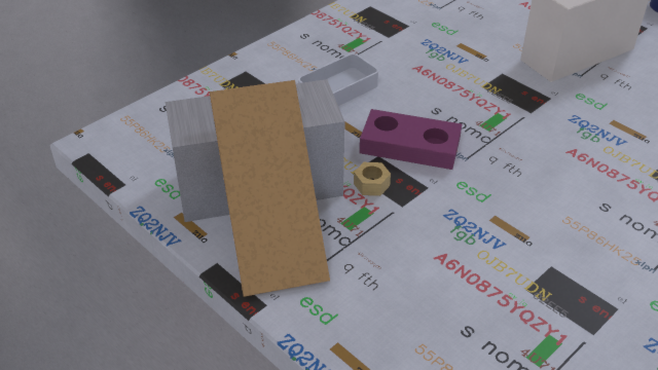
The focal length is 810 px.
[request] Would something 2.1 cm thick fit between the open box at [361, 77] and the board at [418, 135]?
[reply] Yep.
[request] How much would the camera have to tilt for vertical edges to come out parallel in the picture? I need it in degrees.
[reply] ~43 degrees.
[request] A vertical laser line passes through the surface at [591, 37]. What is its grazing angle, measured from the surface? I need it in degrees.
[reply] ~0 degrees.
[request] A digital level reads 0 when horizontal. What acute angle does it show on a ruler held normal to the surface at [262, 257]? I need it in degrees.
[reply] ~48 degrees.
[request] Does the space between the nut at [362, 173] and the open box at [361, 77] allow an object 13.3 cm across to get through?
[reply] Nope.
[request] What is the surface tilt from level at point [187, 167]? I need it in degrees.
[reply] ~90 degrees.
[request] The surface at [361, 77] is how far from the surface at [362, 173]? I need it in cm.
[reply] ~14.7 cm.
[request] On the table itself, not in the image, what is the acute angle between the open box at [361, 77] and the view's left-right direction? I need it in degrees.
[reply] ~39 degrees.
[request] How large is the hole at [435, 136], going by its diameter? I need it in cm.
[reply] ~2.1 cm.
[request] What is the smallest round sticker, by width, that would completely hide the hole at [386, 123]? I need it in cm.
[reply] ~2.1 cm.
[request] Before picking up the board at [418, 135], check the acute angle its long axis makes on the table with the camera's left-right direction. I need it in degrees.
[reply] ~15 degrees.
